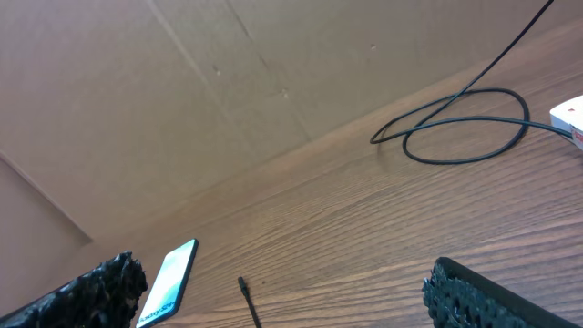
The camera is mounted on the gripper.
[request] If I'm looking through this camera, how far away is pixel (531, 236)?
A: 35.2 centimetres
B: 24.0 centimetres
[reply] B
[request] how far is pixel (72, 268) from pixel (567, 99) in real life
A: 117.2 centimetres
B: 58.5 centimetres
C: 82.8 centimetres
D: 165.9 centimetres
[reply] A
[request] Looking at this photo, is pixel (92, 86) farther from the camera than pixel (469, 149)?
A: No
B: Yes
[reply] B
